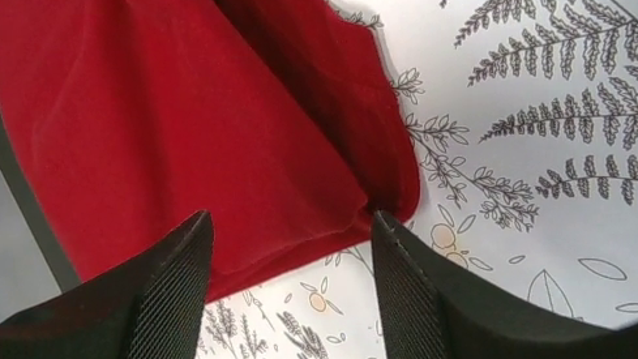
[request] How far away along the pointing direction is the red cloth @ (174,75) from the gripper fingertips in metres? Format: JSON
[reply] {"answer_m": 0.073}
[request] Should you shift left or right to be lined up with the red cloth? Format: JSON
[reply] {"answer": "left"}
